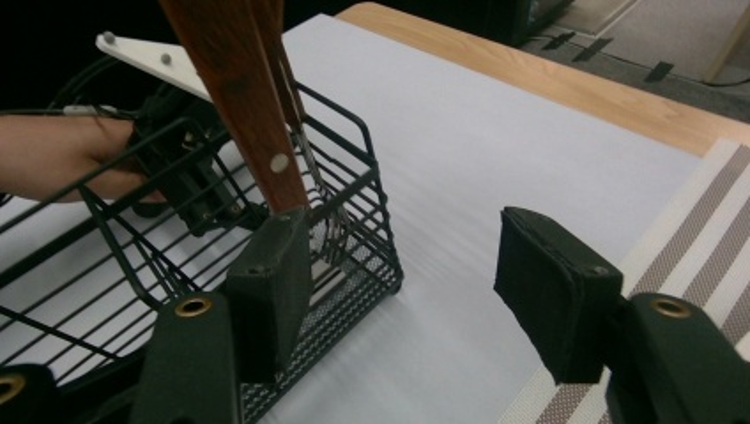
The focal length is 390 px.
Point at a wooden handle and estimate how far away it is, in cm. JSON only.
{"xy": [214, 25], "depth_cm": 7.7}
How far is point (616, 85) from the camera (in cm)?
39.6
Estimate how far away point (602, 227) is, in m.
0.27
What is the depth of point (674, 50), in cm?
146.6
